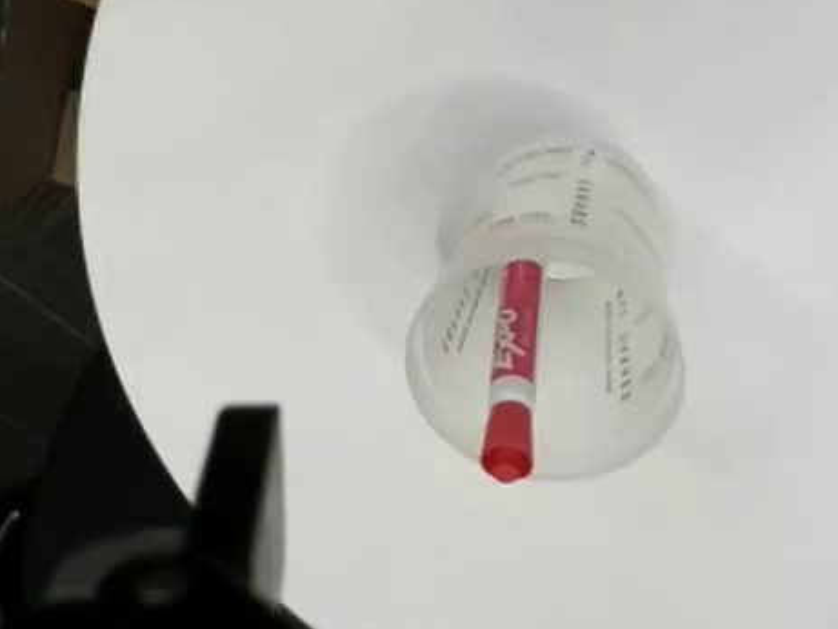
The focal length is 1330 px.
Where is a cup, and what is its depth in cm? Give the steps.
Pixel: (622, 355)
Edge pixels: (408, 335), (665, 296)
Size in pixels = sqrt((665 - 408)^2 + (335 - 296)^2) = 260 px
Physical size ≈ 8.5 cm
Distance = focal length * physical size / size in pixels = 1330 * 8.5 / 260 = 43.5 cm
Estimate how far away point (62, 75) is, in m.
1.114
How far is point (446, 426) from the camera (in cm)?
45.3
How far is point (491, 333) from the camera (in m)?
0.477
